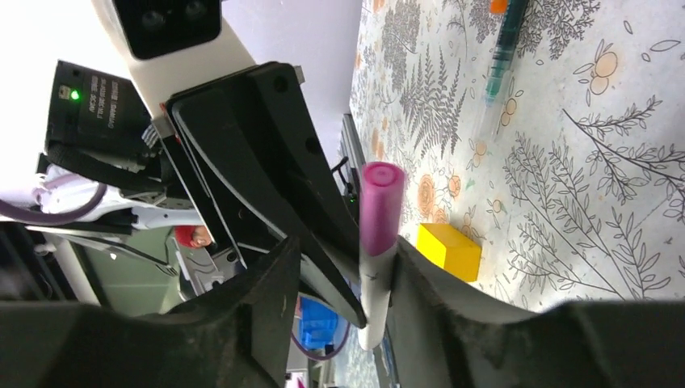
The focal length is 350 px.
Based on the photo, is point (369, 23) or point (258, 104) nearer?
point (258, 104)

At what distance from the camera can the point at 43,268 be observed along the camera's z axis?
7.877ft

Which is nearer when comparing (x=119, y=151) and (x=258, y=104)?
(x=258, y=104)

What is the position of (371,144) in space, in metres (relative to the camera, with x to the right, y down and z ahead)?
(0.040, -0.083, 0.541)

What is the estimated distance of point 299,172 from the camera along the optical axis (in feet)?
0.545

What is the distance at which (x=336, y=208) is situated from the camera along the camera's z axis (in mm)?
163

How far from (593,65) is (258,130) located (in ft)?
0.491

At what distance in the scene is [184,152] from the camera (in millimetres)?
173

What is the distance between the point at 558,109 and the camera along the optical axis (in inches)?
6.43

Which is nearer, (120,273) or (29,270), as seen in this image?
(29,270)

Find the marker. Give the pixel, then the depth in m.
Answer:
(380, 218), 0.099 m

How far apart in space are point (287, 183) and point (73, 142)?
0.417ft

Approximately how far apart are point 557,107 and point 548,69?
22 millimetres

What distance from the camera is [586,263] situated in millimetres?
147

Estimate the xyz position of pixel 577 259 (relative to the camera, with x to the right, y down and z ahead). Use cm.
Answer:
(10.1, 2.7, 15.0)

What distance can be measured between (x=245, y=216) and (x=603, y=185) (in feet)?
0.531

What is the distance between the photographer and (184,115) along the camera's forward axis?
14.3 cm

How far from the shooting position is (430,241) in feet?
0.807
